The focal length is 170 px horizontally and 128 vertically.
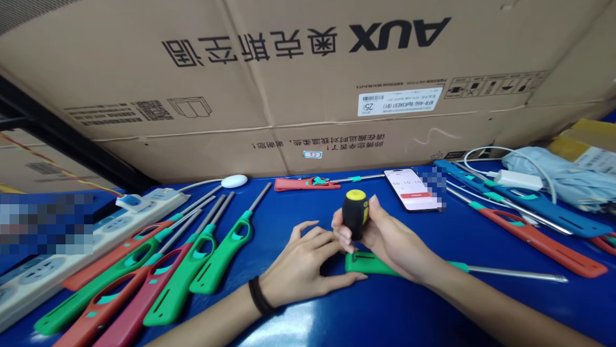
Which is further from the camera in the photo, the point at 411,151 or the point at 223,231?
the point at 411,151

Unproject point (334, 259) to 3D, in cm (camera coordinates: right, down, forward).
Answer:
(3.9, 16.3, 23.8)

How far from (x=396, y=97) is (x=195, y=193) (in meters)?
0.513

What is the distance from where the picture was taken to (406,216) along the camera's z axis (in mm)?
300

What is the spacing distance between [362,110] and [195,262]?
1.394 ft

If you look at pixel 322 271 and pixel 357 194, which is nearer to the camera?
pixel 357 194

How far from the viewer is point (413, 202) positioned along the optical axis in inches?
12.27

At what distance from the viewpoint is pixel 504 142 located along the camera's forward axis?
384 millimetres

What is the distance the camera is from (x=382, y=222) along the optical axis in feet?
0.485

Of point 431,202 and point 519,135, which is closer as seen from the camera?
point 431,202

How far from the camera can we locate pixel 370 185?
37.9 centimetres

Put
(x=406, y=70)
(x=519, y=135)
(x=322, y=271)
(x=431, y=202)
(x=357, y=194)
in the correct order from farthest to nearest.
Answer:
(x=519, y=135)
(x=431, y=202)
(x=406, y=70)
(x=322, y=271)
(x=357, y=194)

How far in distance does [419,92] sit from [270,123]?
27.7 centimetres

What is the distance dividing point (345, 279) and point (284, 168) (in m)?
0.328

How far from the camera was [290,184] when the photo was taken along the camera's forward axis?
395 millimetres

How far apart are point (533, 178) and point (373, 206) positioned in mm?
442

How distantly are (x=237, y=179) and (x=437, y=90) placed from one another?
18.71 inches

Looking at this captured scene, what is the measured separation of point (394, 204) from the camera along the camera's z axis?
0.323 meters

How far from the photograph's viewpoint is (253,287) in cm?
19.9

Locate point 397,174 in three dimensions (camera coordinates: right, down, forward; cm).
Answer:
(21.7, 0.4, 38.8)

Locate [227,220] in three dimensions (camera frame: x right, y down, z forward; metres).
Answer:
(-0.160, 0.126, 0.357)

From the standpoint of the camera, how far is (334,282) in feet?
0.661

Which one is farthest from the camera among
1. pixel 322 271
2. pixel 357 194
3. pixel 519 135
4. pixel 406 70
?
pixel 519 135
